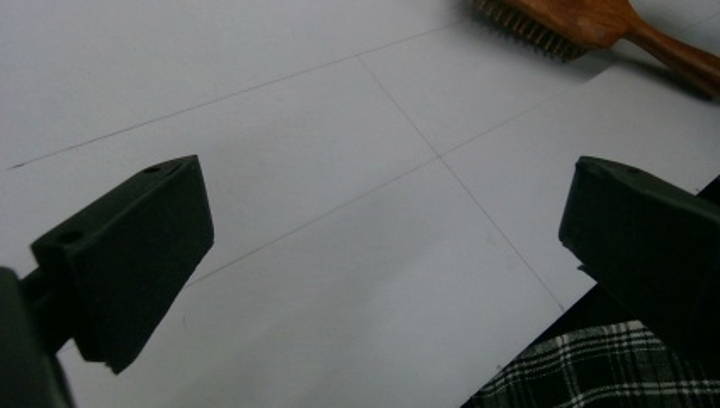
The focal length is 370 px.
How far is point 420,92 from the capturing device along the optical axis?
24.6 cm

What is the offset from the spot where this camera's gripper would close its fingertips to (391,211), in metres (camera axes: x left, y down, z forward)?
(-0.012, 0.009, 0.092)

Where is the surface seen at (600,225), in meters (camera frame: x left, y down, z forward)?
(-0.054, 0.005, 0.083)

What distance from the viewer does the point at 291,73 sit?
0.764 ft

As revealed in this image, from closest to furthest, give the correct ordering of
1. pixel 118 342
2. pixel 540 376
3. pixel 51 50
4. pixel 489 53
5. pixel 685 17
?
pixel 118 342
pixel 540 376
pixel 51 50
pixel 489 53
pixel 685 17

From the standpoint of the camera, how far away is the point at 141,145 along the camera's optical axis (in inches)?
7.49

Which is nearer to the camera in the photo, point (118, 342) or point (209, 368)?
point (118, 342)

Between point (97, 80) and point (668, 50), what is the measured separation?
388mm

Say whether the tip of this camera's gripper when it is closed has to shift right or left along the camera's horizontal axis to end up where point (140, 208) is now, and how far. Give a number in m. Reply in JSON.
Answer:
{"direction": "left", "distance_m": 0.045}

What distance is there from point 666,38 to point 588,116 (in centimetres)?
8.8

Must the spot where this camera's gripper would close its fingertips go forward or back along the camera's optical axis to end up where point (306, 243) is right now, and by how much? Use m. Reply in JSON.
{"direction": "forward", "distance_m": 0.074}

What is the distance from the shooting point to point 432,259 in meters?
0.191

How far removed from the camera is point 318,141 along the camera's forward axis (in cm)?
21.2

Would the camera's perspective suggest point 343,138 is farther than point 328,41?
No

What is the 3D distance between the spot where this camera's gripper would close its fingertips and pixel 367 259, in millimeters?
83

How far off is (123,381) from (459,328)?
144mm

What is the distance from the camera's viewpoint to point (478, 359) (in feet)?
0.561

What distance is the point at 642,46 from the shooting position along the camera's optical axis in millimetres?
274

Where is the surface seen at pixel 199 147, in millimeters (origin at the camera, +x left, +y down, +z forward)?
(86, -31, 196)

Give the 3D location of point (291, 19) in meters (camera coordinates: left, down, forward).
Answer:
(0.048, -0.129, 0.256)

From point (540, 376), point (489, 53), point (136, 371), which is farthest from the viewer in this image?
point (489, 53)

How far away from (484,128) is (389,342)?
0.150m

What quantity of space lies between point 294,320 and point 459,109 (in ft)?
0.555

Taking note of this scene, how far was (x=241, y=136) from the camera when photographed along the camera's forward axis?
8.05 inches

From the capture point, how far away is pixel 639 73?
0.985 ft

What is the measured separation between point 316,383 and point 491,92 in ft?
0.707
